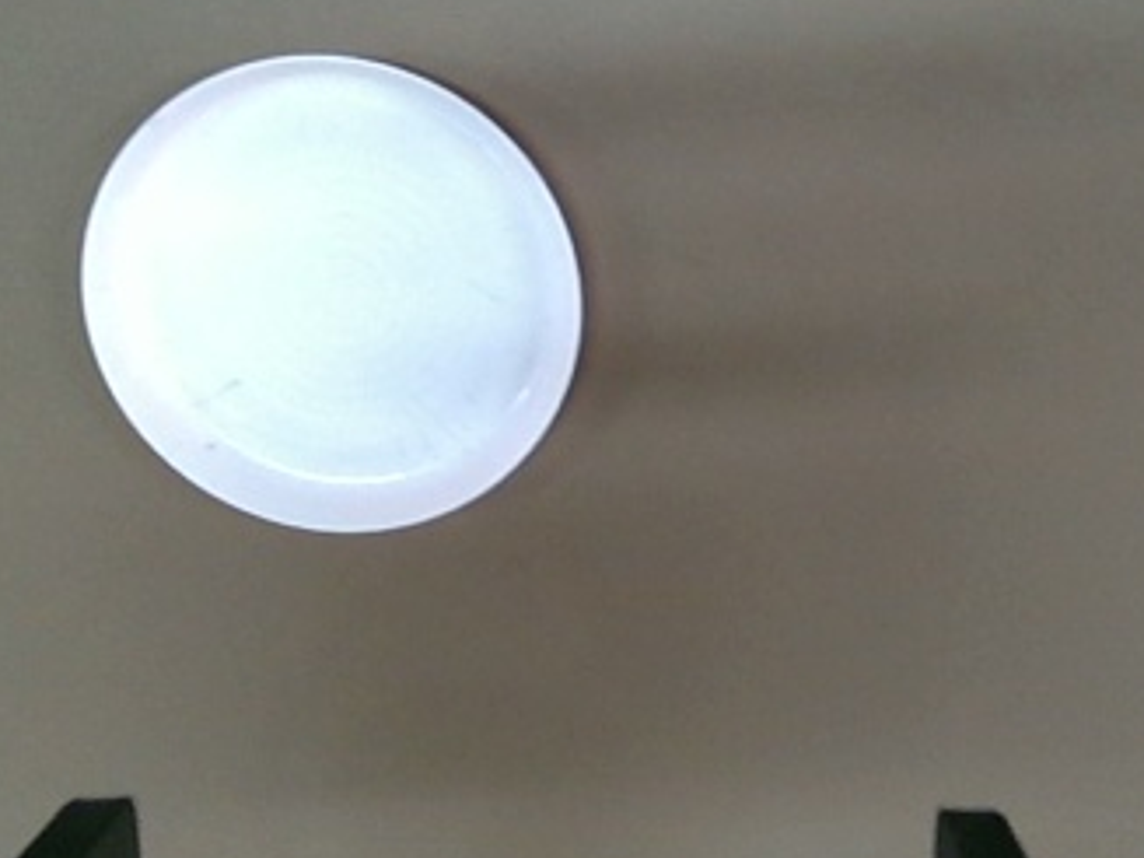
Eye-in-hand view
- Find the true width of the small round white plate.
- 185 mm
